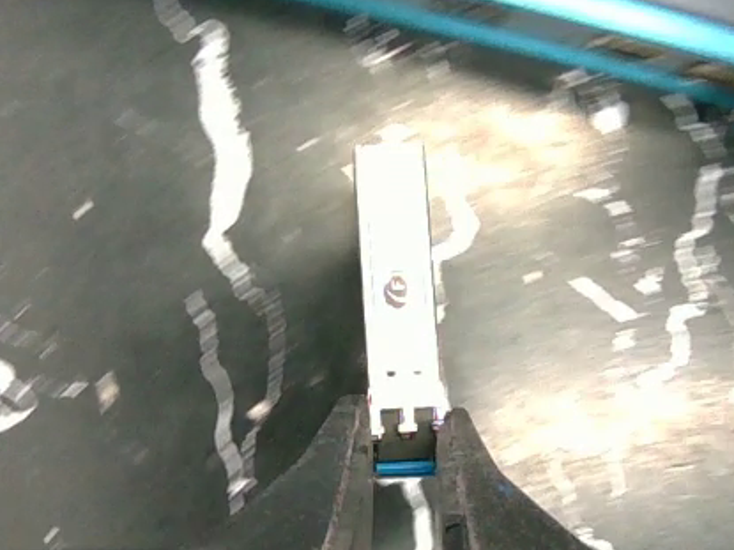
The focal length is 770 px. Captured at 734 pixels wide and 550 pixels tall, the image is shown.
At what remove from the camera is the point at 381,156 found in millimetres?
140

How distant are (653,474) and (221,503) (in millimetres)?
110

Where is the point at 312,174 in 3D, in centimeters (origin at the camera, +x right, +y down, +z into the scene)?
(-1.3, -2.4, 18.7)

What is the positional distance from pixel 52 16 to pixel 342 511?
0.486ft

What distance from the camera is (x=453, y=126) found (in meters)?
0.186

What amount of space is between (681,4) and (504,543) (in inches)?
4.35

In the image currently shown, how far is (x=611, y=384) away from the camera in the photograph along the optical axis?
0.188m

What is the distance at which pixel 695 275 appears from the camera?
0.613 feet

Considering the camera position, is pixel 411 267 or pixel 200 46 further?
pixel 200 46

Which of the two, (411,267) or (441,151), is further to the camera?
(441,151)

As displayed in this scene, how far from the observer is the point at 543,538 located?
81mm

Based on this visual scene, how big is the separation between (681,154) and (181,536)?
0.157 meters

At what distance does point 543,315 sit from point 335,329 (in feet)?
0.170

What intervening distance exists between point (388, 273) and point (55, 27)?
0.348 ft

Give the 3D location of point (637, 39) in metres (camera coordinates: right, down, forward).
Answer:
(0.051, -0.044, 0.144)

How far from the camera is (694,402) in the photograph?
0.617 ft

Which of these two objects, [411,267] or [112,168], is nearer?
[411,267]

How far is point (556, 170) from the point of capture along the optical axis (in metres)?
0.186

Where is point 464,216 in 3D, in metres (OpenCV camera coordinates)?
(0.024, -0.014, 0.187)

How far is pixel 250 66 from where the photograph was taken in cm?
18.6

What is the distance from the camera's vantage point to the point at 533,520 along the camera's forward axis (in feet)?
0.285
